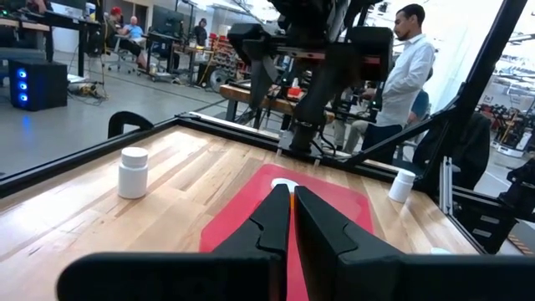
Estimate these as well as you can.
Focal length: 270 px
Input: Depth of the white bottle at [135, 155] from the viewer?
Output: Approximately 15.4in.
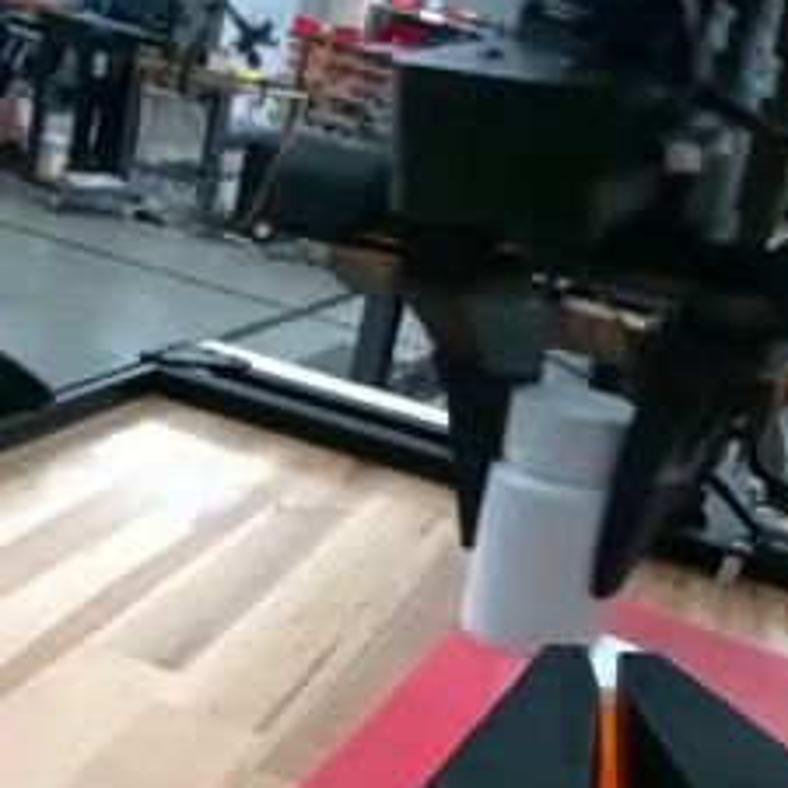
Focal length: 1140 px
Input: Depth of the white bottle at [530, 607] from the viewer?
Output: Approximately 12.2in.
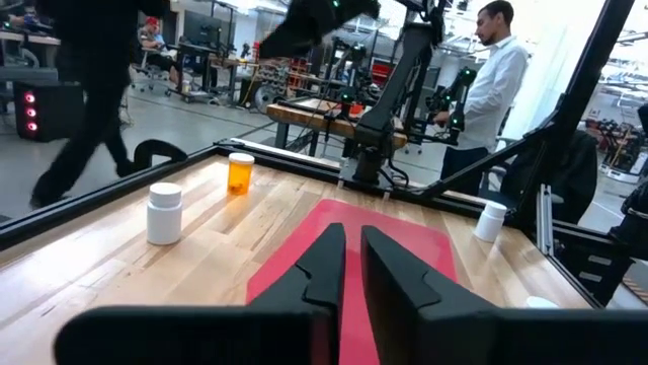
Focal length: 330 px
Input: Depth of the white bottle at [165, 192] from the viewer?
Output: Approximately 15.5in.
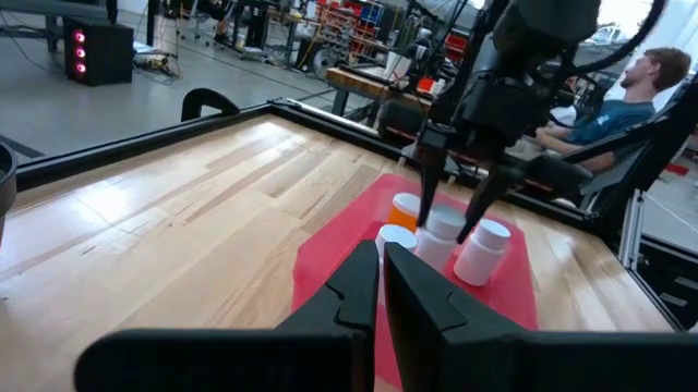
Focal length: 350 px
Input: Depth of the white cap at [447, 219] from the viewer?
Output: Approximately 13.0in.
